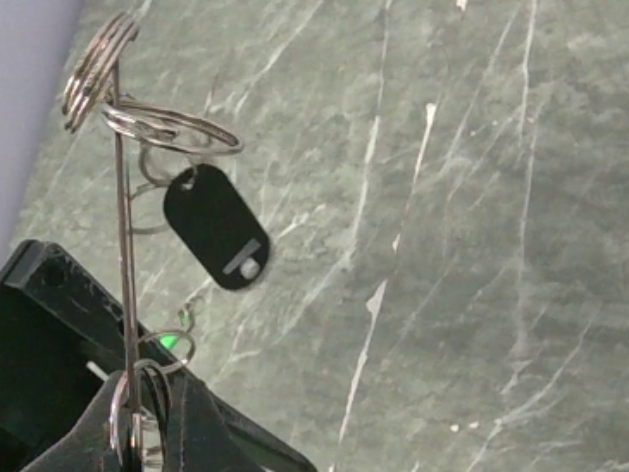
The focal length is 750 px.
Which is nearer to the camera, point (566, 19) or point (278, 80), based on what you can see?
point (566, 19)

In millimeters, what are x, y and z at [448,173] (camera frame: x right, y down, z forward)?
(75, -36, 457)

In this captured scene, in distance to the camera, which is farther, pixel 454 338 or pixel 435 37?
pixel 435 37

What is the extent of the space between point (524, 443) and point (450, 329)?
0.073 m

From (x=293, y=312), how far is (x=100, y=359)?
0.249 m

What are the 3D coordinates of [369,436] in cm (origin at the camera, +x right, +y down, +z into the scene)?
(3.1, 11.6, 43.5)

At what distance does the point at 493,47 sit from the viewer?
464 millimetres

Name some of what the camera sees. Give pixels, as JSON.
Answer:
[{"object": "black plastic key tag", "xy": [217, 226]}]

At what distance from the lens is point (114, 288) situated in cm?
63.9

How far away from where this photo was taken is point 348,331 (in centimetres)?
46.6

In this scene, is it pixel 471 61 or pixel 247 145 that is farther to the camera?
pixel 247 145

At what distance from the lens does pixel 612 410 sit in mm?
361

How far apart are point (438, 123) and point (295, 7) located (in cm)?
18.1

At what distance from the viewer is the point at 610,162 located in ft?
1.310

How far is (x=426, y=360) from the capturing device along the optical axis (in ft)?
1.401

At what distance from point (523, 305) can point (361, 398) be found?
0.108 m

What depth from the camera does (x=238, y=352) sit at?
1.703 feet

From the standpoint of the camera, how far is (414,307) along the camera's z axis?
443mm
